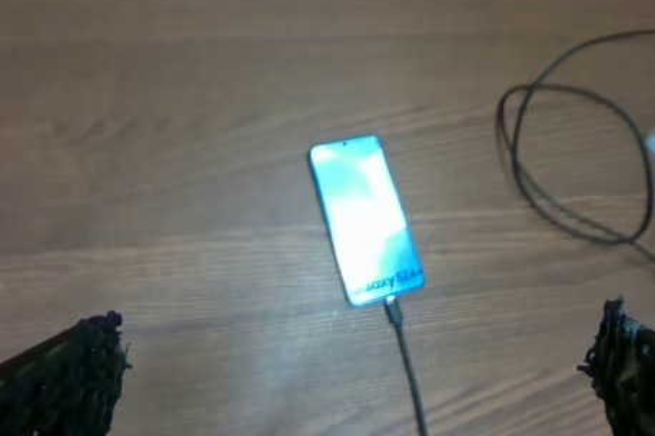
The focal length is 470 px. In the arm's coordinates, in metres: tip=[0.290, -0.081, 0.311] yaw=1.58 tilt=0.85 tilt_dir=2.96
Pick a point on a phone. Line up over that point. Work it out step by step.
Phone: at (376, 255)
Where the gripper would land: (260, 356)
Offset right in the picture ≈ 0.099 m
Offset up in the picture ≈ 0.090 m
Picture right, in the arm's axes = (cos(yaw), sin(yaw)) = (cos(1.58), sin(1.58)) = (-0.009, 1.000)
Picture up, in the arm's axes = (-sin(yaw), cos(yaw)) = (-1.000, -0.009)
Move = offset right · picture right + offset up · picture up = 0.099 · (-0.009, 1.000) + 0.090 · (-1.000, -0.009) = (-0.091, 0.098) m
Goal = tip + move = (0.290, -0.081) + (-0.091, 0.098) = (0.199, 0.017) m
Distance to move = √((-0.091)² + 0.098²) = 0.134 m
Lined up to begin with (within 0.02 m)? 0.134 ≥ 0.02, so no
